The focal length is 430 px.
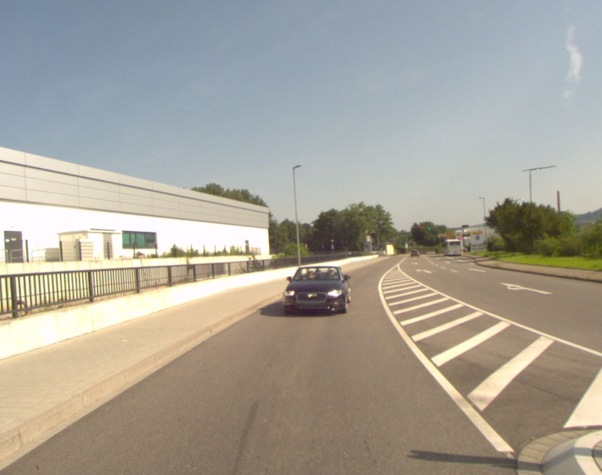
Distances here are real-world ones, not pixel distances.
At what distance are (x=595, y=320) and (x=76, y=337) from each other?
11446 mm

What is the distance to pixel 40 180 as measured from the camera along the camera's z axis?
26.3 meters

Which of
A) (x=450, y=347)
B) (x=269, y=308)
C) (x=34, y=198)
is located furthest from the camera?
(x=34, y=198)

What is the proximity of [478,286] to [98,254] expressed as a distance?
2139 centimetres

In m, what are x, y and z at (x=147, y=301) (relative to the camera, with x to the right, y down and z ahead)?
(-4.47, 1.86, 12.13)

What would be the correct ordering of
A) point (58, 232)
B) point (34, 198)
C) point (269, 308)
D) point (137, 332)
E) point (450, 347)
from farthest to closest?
point (58, 232) → point (34, 198) → point (269, 308) → point (137, 332) → point (450, 347)

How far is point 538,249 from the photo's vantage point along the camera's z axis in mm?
45477

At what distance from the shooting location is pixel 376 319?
11.1 metres

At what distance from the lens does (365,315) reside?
11.9 metres

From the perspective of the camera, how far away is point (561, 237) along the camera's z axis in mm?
40273

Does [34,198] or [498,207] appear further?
[498,207]

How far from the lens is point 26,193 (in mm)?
25243

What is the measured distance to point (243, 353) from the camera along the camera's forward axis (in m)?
7.80

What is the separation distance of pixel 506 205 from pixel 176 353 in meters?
63.4

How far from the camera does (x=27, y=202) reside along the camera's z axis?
25.4 m

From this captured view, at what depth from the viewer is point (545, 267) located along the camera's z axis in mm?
27983

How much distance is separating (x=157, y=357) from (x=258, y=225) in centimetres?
5309

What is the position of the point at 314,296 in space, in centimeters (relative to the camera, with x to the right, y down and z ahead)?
(35, 174, 1265)

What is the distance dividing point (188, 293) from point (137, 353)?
8125 millimetres

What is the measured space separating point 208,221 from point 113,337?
3807 cm

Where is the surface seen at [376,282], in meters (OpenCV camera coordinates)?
(3.86, 2.40, 23.01)

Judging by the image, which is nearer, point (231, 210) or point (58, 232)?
point (58, 232)
